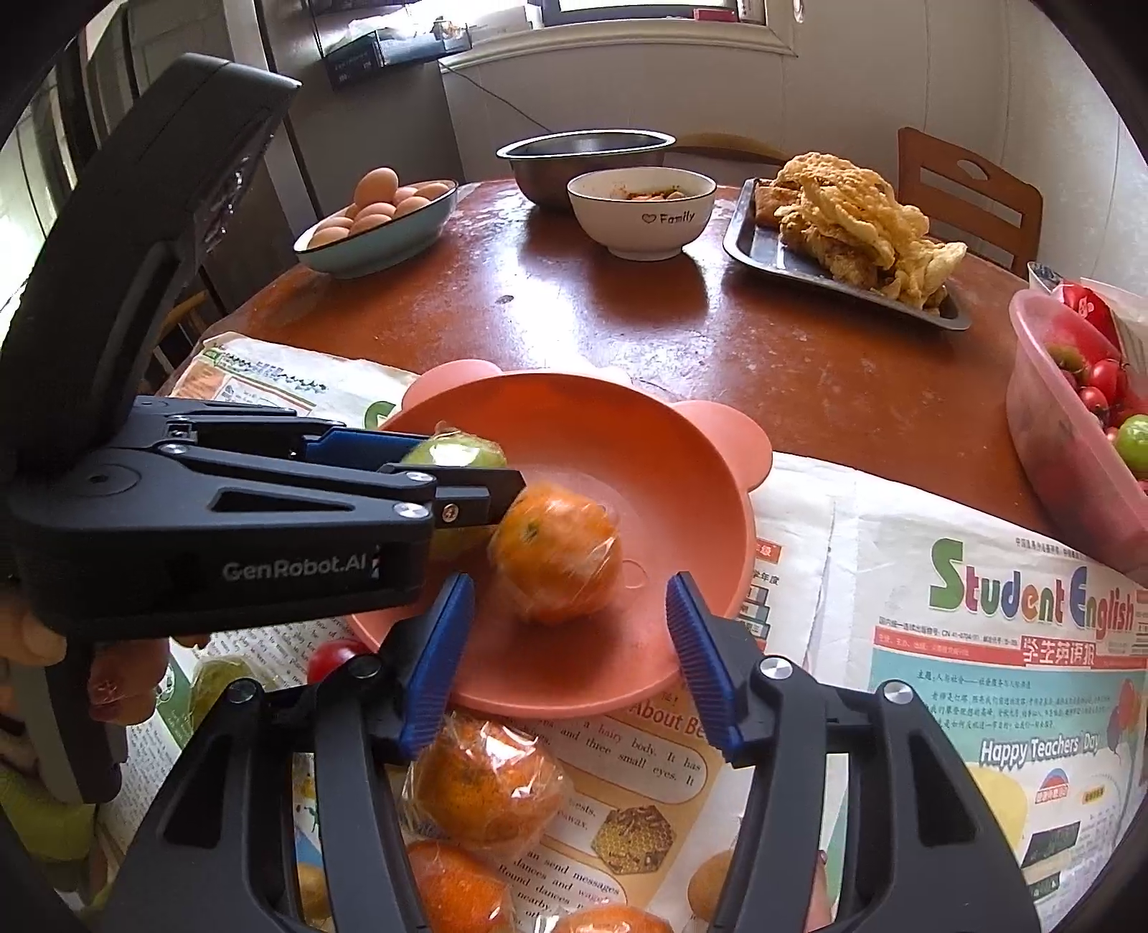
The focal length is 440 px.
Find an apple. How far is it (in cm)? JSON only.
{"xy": [453, 452], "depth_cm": 14.6}
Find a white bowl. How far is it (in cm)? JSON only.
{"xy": [638, 207], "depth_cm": 24.6}
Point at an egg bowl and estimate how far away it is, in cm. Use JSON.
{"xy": [381, 223], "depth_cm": 32.6}
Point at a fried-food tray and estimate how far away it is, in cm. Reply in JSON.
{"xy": [847, 236], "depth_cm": 24.4}
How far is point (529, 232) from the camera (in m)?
0.367
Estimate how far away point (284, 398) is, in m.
0.244
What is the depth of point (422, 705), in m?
0.073
